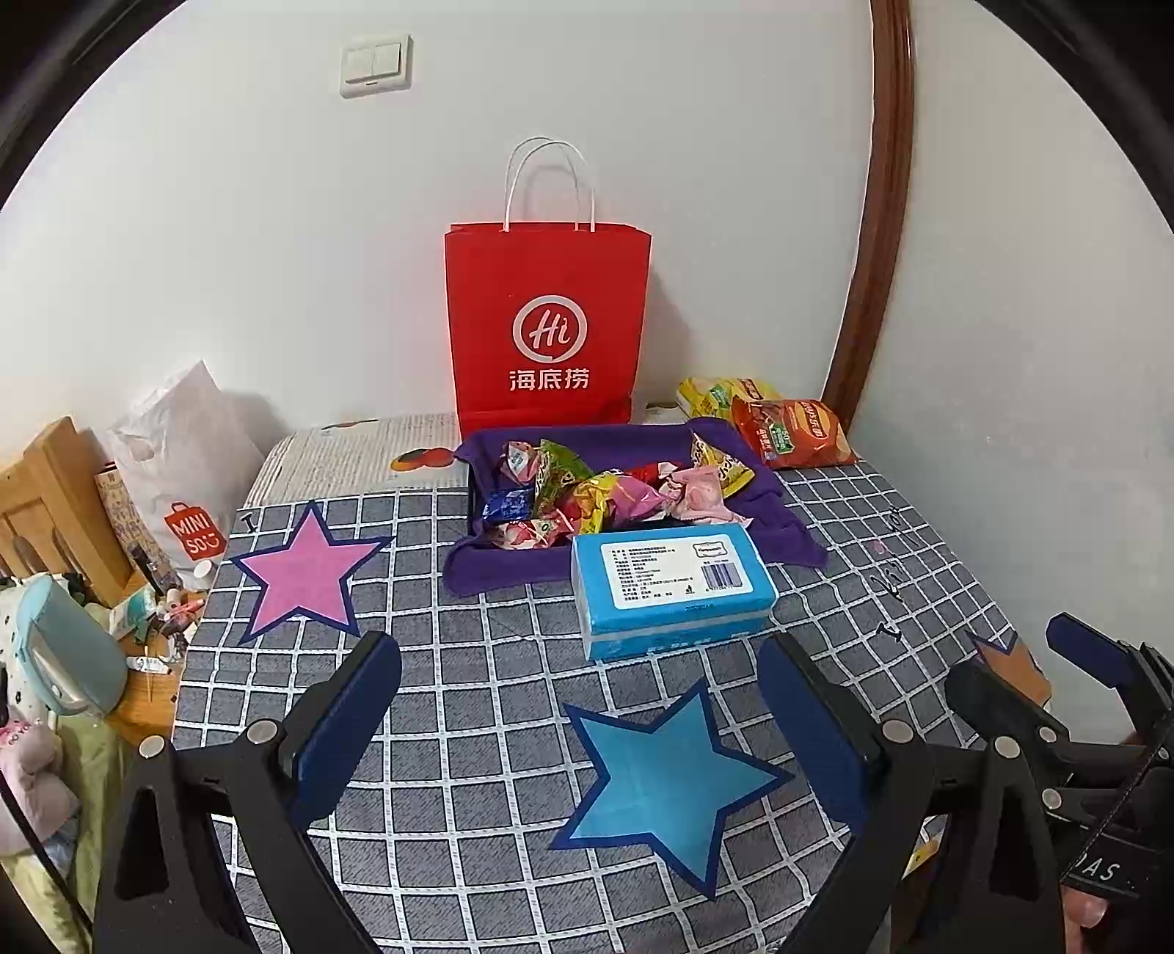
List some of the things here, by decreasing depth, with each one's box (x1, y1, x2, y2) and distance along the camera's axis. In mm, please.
- yellow snack bag: [677, 377, 781, 420]; 631 mm
- red snack bag: [731, 396, 857, 469]; 554 mm
- colorful snack packet: [691, 433, 754, 498]; 497 mm
- red paper bag: [445, 138, 651, 437]; 472 mm
- colorful snack packet: [502, 441, 540, 485]; 464 mm
- colorful snack packet: [669, 465, 752, 526]; 455 mm
- colorful snack packet: [482, 486, 533, 523]; 432 mm
- colorful snack packet: [487, 511, 572, 550]; 424 mm
- colorful snack packet: [533, 439, 592, 516]; 418 mm
- colorful snack packet: [570, 472, 619, 534]; 412 mm
- colorful snack packet: [610, 473, 669, 525]; 409 mm
- pink star: [232, 501, 391, 644]; 383 mm
- purple cloth: [443, 418, 827, 596]; 380 mm
- blue tissue pack: [572, 524, 777, 660]; 329 mm
- blue star: [551, 678, 794, 898]; 263 mm

